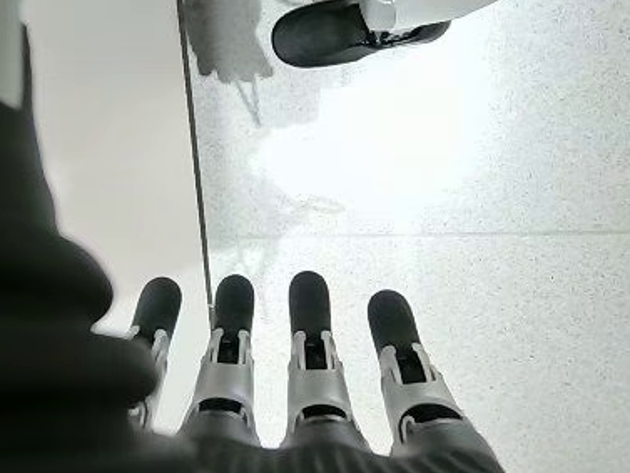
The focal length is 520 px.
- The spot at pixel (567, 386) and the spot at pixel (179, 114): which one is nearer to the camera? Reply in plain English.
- The spot at pixel (179, 114) is nearer.
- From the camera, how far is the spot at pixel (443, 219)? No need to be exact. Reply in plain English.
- Maybe 63 cm.
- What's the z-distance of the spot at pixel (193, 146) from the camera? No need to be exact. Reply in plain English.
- Roughly 56 cm.
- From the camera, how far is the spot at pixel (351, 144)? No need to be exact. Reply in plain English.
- Approximately 60 cm.
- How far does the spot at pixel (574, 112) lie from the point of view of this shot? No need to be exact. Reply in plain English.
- It's roughly 60 cm from the lens.
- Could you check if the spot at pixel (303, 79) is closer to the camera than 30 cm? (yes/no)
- no
